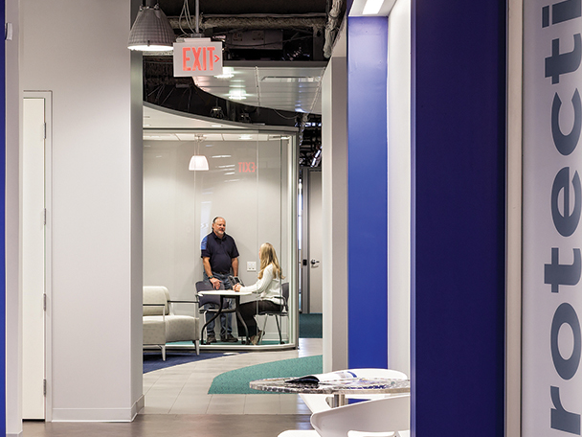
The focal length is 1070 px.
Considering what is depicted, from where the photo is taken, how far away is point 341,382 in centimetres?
543

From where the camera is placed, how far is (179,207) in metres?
15.9

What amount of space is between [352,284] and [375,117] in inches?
51.5

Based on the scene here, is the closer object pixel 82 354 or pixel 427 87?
pixel 427 87

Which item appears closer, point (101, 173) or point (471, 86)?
point (471, 86)

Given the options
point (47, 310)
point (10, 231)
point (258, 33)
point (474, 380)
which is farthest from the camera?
point (258, 33)

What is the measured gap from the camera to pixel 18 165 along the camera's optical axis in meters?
7.84

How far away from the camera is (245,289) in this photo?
50.3ft

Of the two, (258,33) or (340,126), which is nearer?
(340,126)

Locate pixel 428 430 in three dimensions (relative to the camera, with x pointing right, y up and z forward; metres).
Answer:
(0.50, -0.78, 4.02)

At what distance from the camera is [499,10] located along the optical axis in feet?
13.4

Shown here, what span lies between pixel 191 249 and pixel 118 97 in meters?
6.75

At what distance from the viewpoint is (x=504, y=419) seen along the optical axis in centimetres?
402

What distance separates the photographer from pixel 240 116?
16.3 m

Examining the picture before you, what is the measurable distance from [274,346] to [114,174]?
285 inches

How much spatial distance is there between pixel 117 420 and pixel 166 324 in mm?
5489

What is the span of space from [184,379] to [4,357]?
16.6 ft

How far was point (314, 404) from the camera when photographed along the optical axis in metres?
7.05

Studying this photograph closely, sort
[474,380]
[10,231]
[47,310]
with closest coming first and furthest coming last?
[474,380], [10,231], [47,310]

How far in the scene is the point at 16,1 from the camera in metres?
7.80

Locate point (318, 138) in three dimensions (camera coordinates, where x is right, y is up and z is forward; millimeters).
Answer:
(513, 1577, 21494)

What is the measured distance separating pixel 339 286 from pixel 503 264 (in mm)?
6036

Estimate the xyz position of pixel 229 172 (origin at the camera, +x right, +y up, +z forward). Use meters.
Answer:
(-0.93, 0.68, 15.99)
